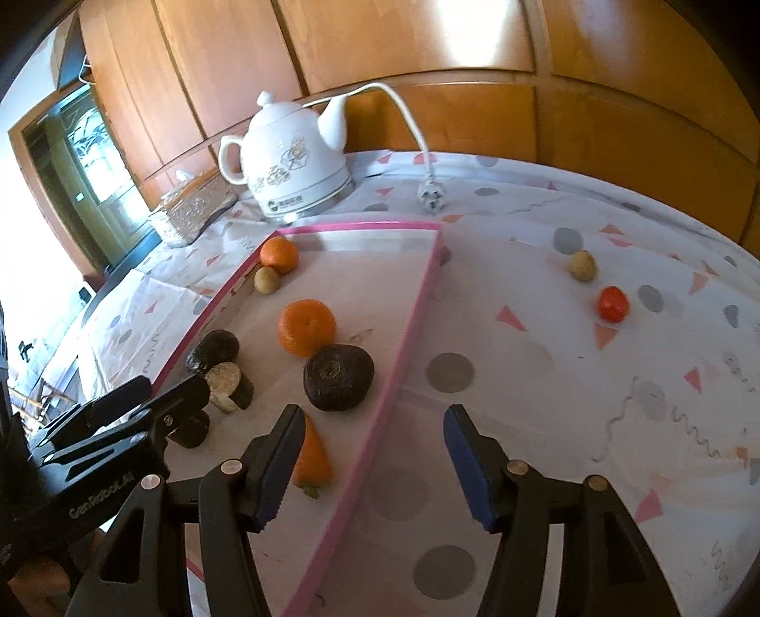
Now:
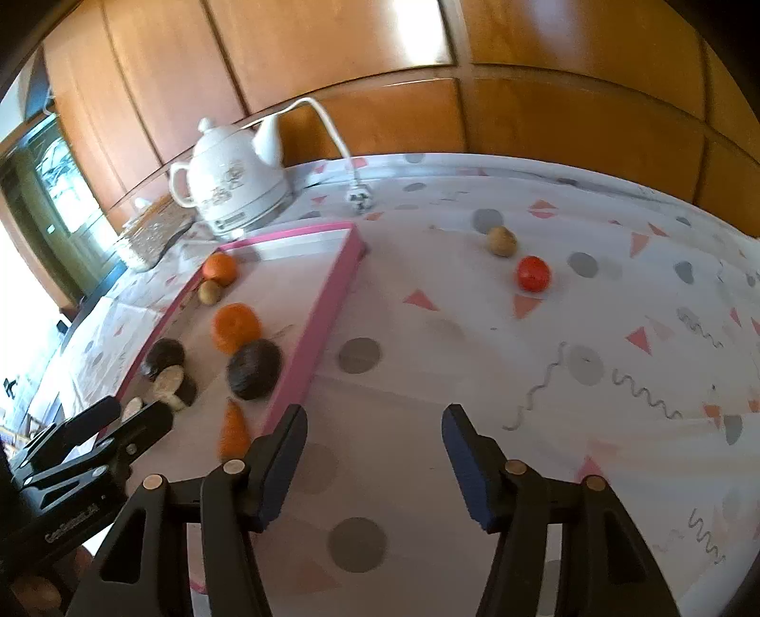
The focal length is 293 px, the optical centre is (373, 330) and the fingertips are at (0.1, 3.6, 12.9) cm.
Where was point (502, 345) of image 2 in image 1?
[587, 375]
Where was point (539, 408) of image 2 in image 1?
[616, 440]
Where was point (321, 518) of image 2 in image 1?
[407, 546]
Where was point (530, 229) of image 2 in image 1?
[607, 256]
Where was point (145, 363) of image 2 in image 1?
[193, 357]
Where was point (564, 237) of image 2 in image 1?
[635, 267]
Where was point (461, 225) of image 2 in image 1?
[541, 241]
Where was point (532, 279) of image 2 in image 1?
[612, 309]
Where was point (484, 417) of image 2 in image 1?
[571, 447]
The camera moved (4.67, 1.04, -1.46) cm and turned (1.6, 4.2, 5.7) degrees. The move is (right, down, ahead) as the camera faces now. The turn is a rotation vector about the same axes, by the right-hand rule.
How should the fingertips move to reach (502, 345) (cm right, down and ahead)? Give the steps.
Match in image 1: (587, 375)
Lens distortion: too large to triangulate
Depth: about 17.5 cm
Right of the camera: about 8.3 cm
Down from the camera: about 1.0 cm
From the fingertips = (right, down, depth) - fingertips = (8.3, 1.0, 17.5) - (0.1, 3.6, 12.9) = (8.2, -2.6, 4.6) cm
Between the fingers? no
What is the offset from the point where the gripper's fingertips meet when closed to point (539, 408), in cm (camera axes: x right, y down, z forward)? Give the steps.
Match in image 1: (616, 440)
Lens distortion: too large to triangulate
Depth: about 14.3 cm
Right of the camera: about 9.5 cm
Down from the camera: about 4.4 cm
From the fingertips = (right, down, depth) - fingertips = (9.5, 4.4, 14.3) - (0.1, 3.6, 12.9) = (9.4, 0.8, 1.4) cm
Between the fingers? no
